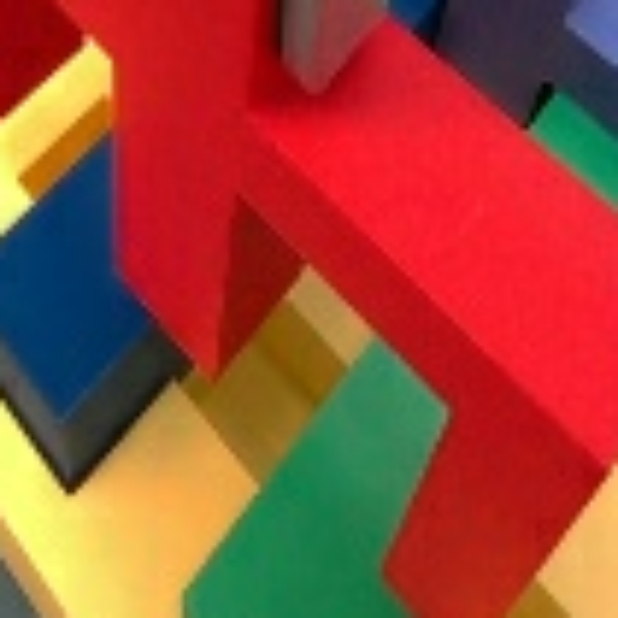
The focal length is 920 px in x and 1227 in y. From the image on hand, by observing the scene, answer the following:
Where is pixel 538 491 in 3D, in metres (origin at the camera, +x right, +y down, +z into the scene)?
(0.032, 0.019, 0.138)

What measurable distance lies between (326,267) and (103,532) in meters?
0.10

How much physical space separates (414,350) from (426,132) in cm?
2.5

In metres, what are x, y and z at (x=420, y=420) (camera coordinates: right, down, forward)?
(0.023, 0.017, 0.204)

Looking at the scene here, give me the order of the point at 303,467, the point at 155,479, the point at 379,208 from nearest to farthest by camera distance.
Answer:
the point at 379,208 → the point at 303,467 → the point at 155,479

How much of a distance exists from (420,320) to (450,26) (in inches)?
5.45

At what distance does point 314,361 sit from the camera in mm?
251

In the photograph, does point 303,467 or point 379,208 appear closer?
point 379,208

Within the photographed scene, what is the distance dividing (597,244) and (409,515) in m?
0.05

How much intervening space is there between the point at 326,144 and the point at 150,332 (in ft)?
0.26

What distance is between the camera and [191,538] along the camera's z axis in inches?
8.53

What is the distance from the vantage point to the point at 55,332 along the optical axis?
0.20 meters

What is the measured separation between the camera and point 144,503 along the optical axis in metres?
0.22

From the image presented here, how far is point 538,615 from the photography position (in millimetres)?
234

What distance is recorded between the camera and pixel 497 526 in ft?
0.49

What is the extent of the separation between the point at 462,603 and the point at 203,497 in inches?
2.84

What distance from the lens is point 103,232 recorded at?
212 millimetres

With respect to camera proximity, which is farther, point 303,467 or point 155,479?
point 155,479

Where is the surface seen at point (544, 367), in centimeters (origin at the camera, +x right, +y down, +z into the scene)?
(3.1, 0.5, 13.0)

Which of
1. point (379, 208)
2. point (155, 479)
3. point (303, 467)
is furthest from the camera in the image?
point (155, 479)

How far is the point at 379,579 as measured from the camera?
0.19 m

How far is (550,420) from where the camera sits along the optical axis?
129mm
